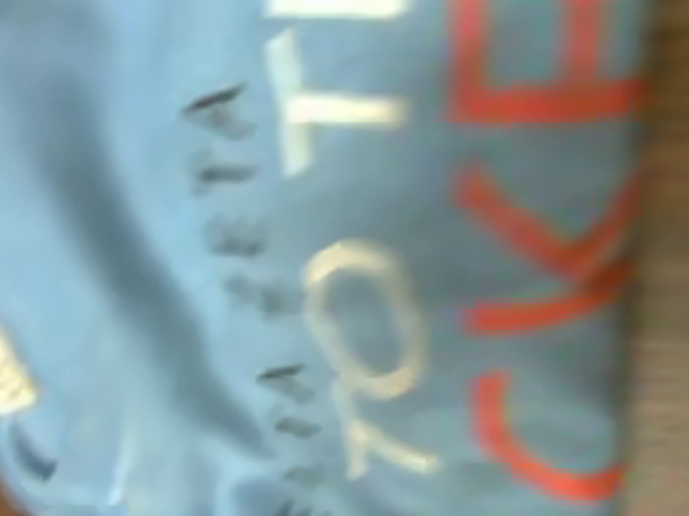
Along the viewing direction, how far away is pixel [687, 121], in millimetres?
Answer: approx. 204 millimetres
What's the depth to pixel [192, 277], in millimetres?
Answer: approx. 229 millimetres
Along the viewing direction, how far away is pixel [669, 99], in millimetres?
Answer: approx. 204 millimetres
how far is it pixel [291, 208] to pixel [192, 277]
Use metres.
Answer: approx. 0.039 metres
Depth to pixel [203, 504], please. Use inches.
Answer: approx. 10.4 inches
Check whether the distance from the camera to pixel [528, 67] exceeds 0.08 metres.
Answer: yep
